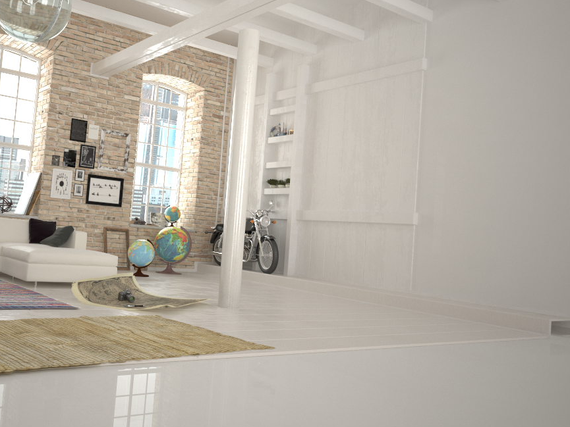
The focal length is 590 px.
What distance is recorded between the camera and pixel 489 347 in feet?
18.5

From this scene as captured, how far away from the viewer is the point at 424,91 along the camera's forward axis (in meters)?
8.84

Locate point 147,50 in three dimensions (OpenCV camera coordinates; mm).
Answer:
(-2083, -2482, 8689)

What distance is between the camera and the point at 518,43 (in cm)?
786

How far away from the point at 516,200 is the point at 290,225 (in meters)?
3.83

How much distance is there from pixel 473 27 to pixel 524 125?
5.28ft

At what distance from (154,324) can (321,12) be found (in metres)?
7.27

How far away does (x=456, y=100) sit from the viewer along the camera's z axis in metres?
8.44

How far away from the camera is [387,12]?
941 cm

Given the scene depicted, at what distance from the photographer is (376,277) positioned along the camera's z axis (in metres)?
9.16

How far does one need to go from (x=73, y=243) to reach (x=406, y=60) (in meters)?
5.57

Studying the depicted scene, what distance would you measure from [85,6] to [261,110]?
4016 millimetres

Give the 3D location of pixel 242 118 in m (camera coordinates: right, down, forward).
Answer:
(-0.46, -1.05, 6.47)

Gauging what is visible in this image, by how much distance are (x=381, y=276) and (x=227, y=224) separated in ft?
11.3

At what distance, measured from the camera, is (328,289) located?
9.08 meters

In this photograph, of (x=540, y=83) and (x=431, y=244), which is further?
(x=431, y=244)

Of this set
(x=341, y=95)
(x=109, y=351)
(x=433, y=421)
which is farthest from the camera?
(x=341, y=95)

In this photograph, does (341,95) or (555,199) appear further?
(341,95)

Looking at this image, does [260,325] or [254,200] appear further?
[254,200]

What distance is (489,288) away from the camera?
7.90 m

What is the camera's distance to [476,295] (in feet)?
26.3

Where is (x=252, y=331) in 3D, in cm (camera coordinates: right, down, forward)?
(-28, 99, 496)

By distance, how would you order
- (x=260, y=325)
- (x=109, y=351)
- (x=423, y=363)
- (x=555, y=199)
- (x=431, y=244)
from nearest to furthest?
1. (x=109, y=351)
2. (x=423, y=363)
3. (x=260, y=325)
4. (x=555, y=199)
5. (x=431, y=244)
